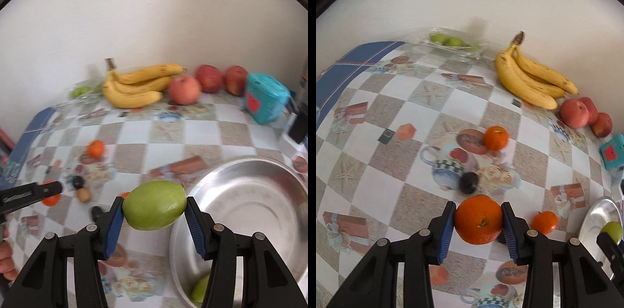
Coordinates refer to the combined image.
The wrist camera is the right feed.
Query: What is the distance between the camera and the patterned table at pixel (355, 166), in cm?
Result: About 16 centimetres from the camera.
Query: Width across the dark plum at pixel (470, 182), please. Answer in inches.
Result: Around 1 inch, I'd say.
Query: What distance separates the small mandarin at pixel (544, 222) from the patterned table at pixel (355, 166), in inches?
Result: Close to 11 inches.
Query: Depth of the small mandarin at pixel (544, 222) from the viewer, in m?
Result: 0.16 metres from the camera.
